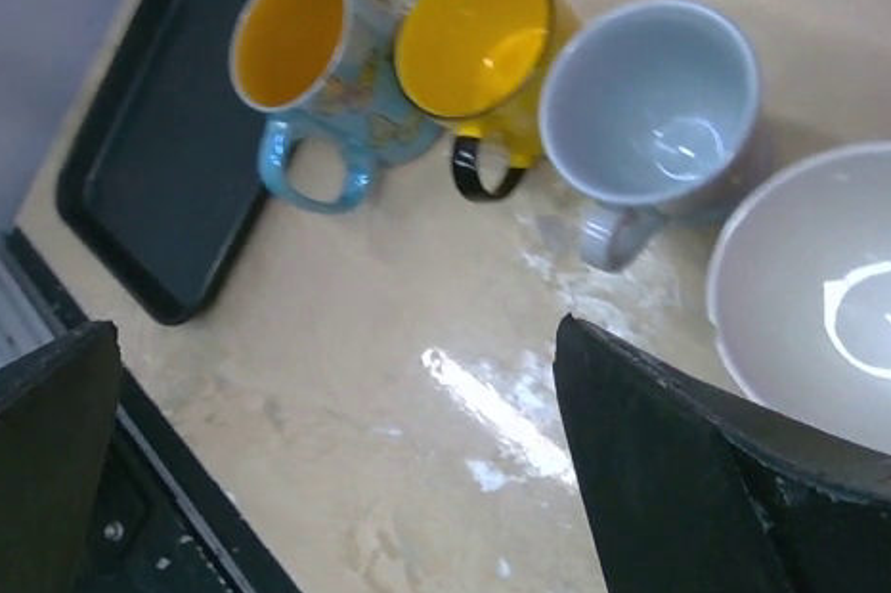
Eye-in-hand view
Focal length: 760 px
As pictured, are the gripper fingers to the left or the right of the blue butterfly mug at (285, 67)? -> right
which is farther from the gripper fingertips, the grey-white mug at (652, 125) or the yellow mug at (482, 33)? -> the yellow mug
